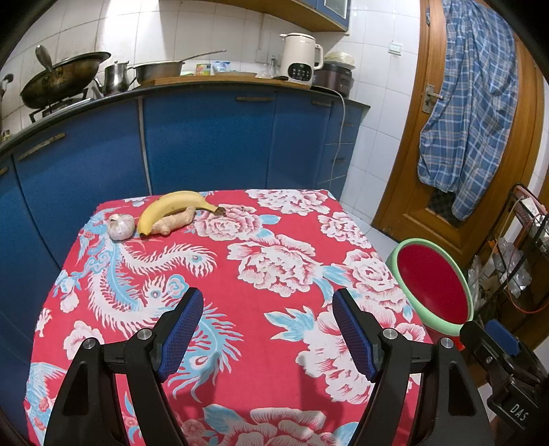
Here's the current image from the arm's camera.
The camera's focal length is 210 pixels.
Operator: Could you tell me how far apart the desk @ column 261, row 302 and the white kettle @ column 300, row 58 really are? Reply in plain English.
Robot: About 100.5 cm, straight-line.
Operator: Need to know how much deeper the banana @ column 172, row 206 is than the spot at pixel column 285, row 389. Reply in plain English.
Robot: 18.9 cm.
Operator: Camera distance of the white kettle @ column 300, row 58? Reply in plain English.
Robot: 70.9 cm or so.
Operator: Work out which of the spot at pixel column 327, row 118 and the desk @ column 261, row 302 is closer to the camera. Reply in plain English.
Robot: The desk @ column 261, row 302 is closer to the camera.
